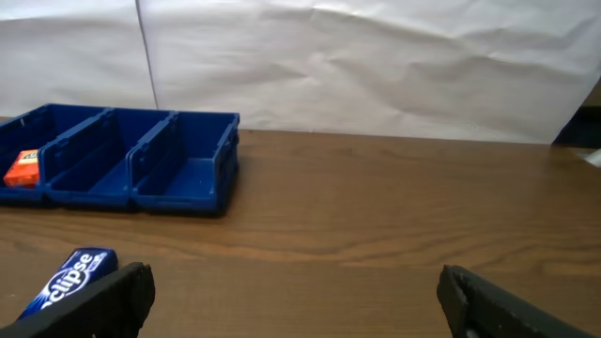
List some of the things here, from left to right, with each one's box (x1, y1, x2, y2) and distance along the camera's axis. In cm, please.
blue plastic bin: [0, 104, 106, 202], 43.3 cm
orange box: [4, 149, 39, 188], 36.7 cm
blue gum pack: [18, 248, 118, 320], 27.6 cm
blue plastic bin: [39, 108, 173, 207], 41.1 cm
blue plastic bin: [131, 112, 239, 213], 48.8 cm

